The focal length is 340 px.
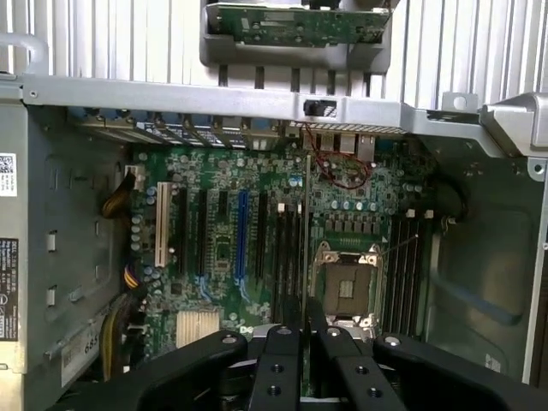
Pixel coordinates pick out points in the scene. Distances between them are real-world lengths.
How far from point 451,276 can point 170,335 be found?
29.9 cm

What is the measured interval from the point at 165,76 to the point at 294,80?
139 mm

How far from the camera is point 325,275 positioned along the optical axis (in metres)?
0.366

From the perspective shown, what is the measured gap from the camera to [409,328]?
37.5 cm

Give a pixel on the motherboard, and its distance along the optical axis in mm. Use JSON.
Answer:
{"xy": [223, 248], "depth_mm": 359}

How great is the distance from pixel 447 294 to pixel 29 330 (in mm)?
358

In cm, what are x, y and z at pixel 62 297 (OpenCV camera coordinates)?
(-15.7, 6.6, 24.9)

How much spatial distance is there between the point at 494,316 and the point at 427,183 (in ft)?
0.493

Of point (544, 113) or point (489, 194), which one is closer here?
point (544, 113)

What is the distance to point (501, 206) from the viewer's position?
0.872 ft

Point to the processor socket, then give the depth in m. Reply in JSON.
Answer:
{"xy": [347, 287], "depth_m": 0.368}

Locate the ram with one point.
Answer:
[307, 248]

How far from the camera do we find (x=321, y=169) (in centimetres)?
35.7

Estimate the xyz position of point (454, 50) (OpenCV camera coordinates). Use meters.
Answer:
(0.204, -0.180, 0.376)

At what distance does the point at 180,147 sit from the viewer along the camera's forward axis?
1.148ft

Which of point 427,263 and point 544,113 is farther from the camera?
point 427,263

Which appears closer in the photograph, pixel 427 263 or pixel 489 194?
pixel 489 194

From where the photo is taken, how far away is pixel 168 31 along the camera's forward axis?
357 mm

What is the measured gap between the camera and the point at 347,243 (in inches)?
14.39

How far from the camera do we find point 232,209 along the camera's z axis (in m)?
0.357
